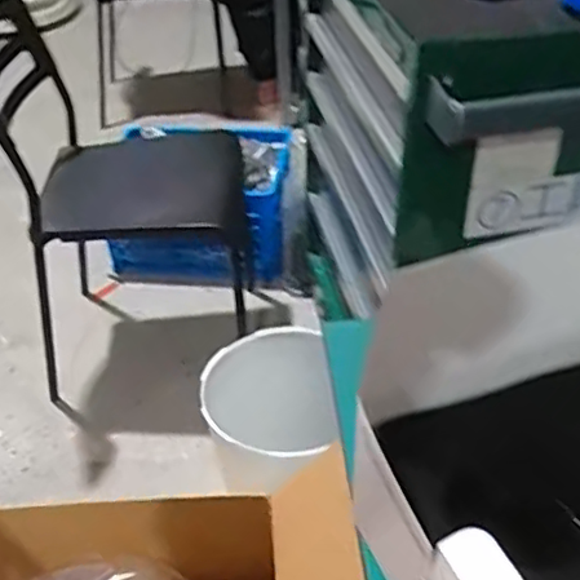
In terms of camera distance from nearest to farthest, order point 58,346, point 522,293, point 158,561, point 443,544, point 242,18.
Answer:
point 443,544 → point 522,293 → point 158,561 → point 58,346 → point 242,18

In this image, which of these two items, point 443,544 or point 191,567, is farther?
point 191,567

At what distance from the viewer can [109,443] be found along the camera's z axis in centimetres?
154.0

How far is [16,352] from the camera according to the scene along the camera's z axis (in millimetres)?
1773

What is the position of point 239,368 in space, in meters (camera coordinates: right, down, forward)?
(-0.092, 0.144, 1.315)

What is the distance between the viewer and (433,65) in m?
0.850

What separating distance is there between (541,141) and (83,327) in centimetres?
124.3

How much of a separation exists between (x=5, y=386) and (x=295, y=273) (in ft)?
2.465

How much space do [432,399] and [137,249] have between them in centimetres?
148.6

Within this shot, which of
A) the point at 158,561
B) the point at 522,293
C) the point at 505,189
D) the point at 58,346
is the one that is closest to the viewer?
the point at 522,293

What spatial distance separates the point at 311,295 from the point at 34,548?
3.139 ft

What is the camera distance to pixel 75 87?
2.394m

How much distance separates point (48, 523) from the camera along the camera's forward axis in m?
1.145

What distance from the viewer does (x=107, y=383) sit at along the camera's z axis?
1651 mm

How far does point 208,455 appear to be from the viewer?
1.518 meters

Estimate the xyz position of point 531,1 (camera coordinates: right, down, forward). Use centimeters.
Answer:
(28.8, -34.1, 94.1)

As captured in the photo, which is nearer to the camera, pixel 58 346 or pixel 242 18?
pixel 58 346

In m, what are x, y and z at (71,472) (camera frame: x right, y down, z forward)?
(-0.468, 0.390, 1.515)

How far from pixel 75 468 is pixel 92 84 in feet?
4.487

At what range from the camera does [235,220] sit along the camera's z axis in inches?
67.55

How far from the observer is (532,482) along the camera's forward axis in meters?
0.504

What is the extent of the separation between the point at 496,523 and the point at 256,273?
4.518 feet

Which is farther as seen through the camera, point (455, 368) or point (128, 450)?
point (128, 450)
